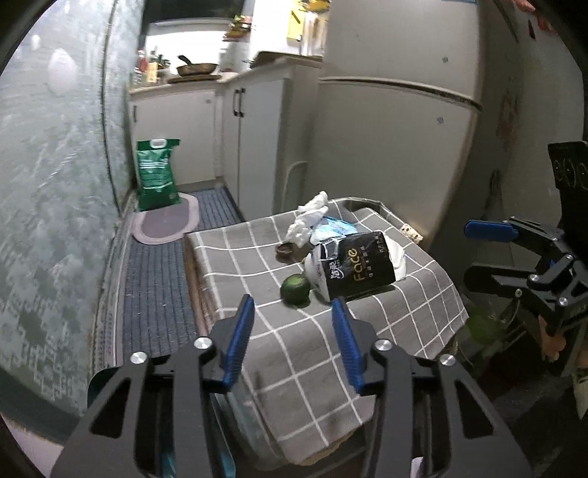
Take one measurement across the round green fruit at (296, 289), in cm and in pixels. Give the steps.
Real size ~ 2.7 cm
Opposite edges: (279, 288), (309, 291)
Size in pixels = sqrt((309 - 279)**2 + (291 - 288)**2) = 30 px
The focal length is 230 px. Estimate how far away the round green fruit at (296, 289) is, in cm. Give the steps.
Depth = focal length * real size / size in pixels = 230 * 2.7 / 30 = 20.7 cm
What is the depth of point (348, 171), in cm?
44.4
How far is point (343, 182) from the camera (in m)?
0.470
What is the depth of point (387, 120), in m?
0.317
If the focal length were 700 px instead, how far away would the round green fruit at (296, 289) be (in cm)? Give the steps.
Depth = focal length * real size / size in pixels = 700 * 2.7 / 30 = 63.0 cm
